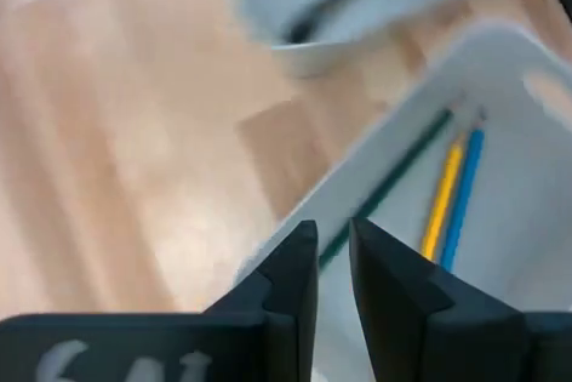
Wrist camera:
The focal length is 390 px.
The blue pencil near 478,135 is positioned to the gripper's right.
Measured at the fingertips, my distance to the yellow pencil near 440,210 is 6.4 in.
To be level with the blue pencil near 478,135, the gripper must still advance 5.8 in.
